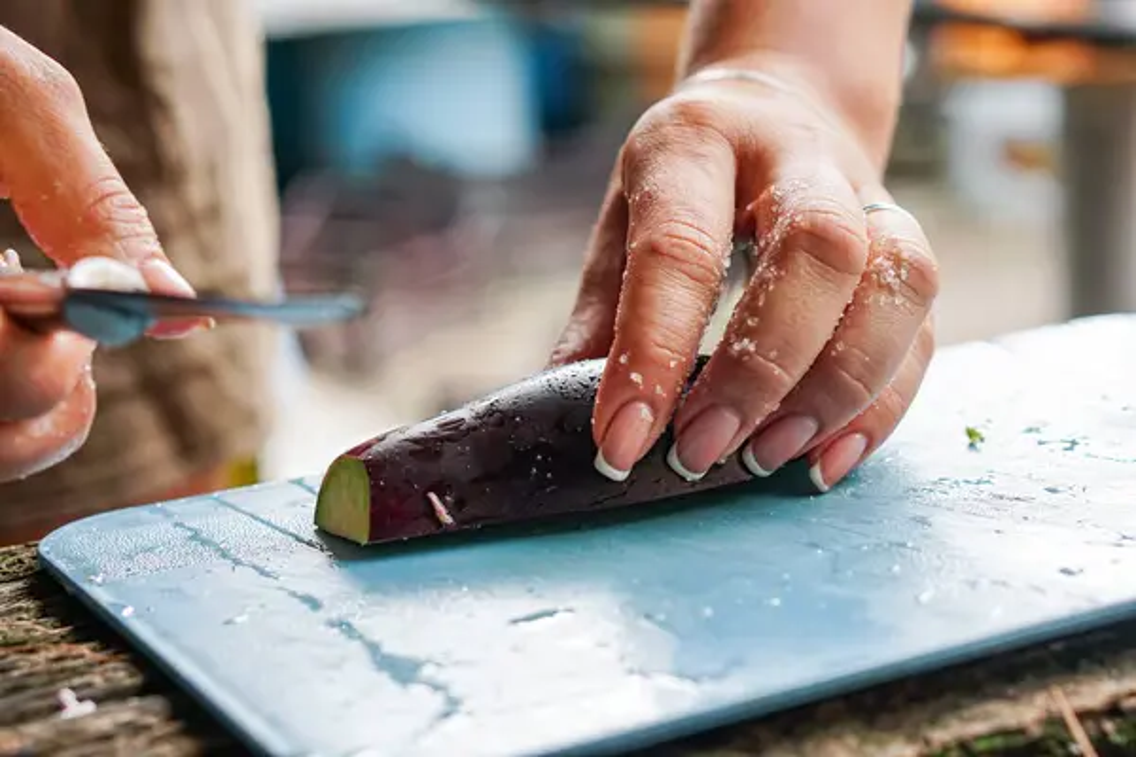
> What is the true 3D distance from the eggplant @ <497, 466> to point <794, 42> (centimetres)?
23 centimeters
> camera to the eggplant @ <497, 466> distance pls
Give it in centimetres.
59 centimeters
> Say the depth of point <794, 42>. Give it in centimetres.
74 centimeters
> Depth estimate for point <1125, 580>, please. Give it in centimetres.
52 centimeters
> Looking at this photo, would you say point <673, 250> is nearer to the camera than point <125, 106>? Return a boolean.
true
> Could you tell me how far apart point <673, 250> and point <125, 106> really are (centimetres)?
32 centimeters
